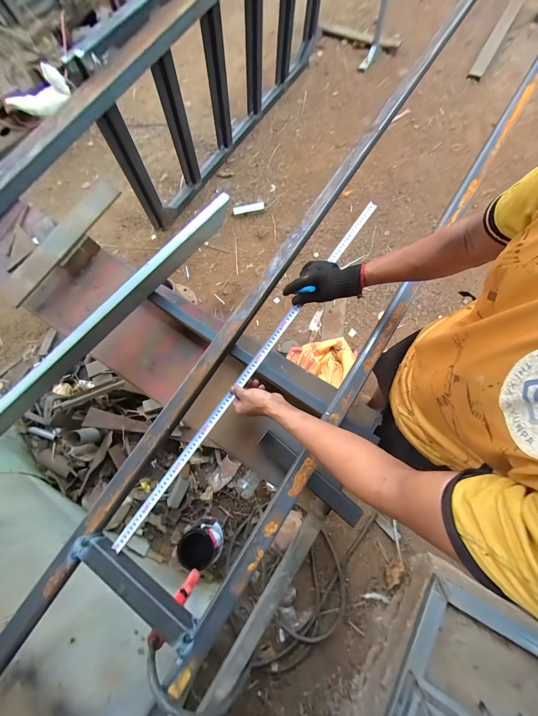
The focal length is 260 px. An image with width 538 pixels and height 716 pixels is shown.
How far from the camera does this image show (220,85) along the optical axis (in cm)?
167.0

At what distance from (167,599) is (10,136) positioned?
102.85 inches

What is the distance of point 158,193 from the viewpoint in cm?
183.3

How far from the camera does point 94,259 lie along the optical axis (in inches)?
31.16

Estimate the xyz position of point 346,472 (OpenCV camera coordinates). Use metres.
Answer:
(0.118, 0.172, 0.395)

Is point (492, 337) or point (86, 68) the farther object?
point (86, 68)

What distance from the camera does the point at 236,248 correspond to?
5.794ft

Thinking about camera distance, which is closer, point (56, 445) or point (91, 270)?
point (91, 270)

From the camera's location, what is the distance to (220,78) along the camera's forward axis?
5.301ft

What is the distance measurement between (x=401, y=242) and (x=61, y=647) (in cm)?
222.9

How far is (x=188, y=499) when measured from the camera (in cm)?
129.0

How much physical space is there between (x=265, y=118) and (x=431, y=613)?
305.9 cm

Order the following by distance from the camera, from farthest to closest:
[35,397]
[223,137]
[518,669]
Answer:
[223,137] > [518,669] > [35,397]

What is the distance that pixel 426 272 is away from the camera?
49.5cm

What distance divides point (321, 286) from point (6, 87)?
8.151ft

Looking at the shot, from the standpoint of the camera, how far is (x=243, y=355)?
678mm

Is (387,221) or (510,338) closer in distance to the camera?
(510,338)

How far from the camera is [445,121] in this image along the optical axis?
1.916m

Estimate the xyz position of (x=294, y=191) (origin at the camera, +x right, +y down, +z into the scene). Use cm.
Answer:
(18.1, -119.2, 187.4)

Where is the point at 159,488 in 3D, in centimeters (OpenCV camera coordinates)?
(-23.6, 28.3, 56.4)

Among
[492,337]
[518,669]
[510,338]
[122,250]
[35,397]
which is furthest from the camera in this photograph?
[122,250]

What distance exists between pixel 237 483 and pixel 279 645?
689 millimetres

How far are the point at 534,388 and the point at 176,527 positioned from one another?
1.500 metres
